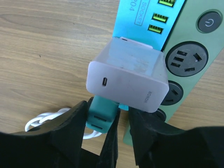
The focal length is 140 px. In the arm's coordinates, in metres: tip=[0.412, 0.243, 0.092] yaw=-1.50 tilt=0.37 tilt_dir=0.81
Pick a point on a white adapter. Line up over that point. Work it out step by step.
White adapter: pixel (127, 79)
Spot straight below the gripper: (107, 102)
Gap right in the image: about 0.024 m
Gap up in the image: about 0.049 m
Image right, in the arm's axes = (cos(yaw), sin(yaw)) = (cos(-1.50), sin(-1.50)) = (0.071, -0.997)
Image up, in the arm's axes = (-sin(yaw), cos(yaw)) = (0.997, 0.071)
Move = gap right * image right + gap up * image up = 0.024 * (0.071, -0.997) + 0.049 * (0.997, 0.071) = (0.051, -0.020) m
Goal = tip + move = (0.412, 0.243) + (0.051, -0.020) = (0.463, 0.223) m
Length of the move = sqrt(0.051^2 + (-0.020)^2) = 0.055 m
Already lined up (within 0.02 m)? 0.055 >= 0.02, so no
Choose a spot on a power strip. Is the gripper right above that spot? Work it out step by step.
Power strip: pixel (190, 57)
Spot straight below the gripper: (107, 102)
Gap right in the image: about 0.075 m
Gap up in the image: about 0.048 m
Image right, in the arm's axes = (cos(yaw), sin(yaw)) = (cos(-1.50), sin(-1.50)) = (0.071, -0.997)
Image up, in the arm's axes = (-sin(yaw), cos(yaw)) = (0.997, 0.071)
Move = gap right * image right + gap up * image up = 0.075 * (0.071, -0.997) + 0.048 * (0.997, 0.071) = (0.053, -0.071) m
Goal = tip + move = (0.412, 0.243) + (0.053, -0.071) = (0.465, 0.172) m
Length of the move = sqrt(0.053^2 + (-0.071)^2) = 0.089 m
Lined up (within 0.02 m)? 0.089 >= 0.02, so no
